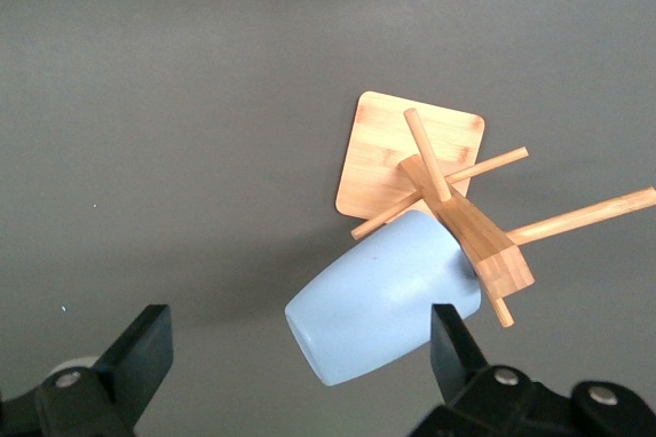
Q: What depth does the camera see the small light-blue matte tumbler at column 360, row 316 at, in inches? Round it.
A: I'd estimate 10 in.
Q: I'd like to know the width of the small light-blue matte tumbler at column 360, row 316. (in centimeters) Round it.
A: Approximately 7 cm.
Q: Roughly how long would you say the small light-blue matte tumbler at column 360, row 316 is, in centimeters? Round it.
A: I'd guess 11 cm.
